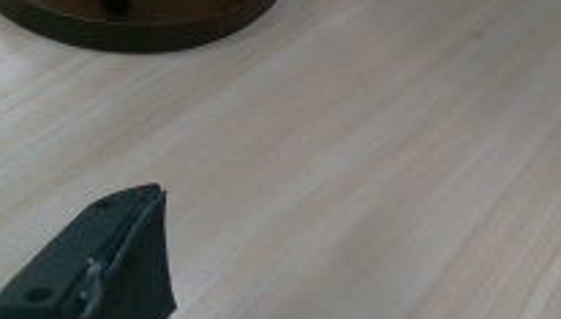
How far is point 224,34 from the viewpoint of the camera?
189 mm

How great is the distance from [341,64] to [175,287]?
9.4 cm

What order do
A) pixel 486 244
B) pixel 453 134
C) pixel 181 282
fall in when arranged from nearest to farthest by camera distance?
pixel 181 282
pixel 486 244
pixel 453 134

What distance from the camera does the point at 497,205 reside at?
0.169 meters

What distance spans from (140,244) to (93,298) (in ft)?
0.050

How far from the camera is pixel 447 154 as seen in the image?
0.178 metres

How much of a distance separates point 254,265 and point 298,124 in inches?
1.91

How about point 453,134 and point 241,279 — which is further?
point 453,134

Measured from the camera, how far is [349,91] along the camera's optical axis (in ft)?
0.612

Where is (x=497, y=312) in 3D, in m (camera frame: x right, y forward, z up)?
(0.056, 0.147, -0.039)

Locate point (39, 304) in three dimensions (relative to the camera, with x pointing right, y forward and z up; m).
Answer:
(-0.026, 0.066, -0.016)

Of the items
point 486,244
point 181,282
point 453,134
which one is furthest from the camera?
point 453,134

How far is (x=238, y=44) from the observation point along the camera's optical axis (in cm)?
19.0

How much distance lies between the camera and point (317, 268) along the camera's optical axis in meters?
0.146

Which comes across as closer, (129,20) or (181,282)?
(181,282)

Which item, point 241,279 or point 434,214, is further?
point 434,214

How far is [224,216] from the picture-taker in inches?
5.94

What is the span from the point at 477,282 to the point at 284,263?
0.052m

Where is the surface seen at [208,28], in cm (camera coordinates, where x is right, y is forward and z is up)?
(-2.2, 18.2, 3.9)

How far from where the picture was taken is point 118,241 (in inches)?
3.16

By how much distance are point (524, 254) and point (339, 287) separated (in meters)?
0.056

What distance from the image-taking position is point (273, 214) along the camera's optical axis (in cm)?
15.4
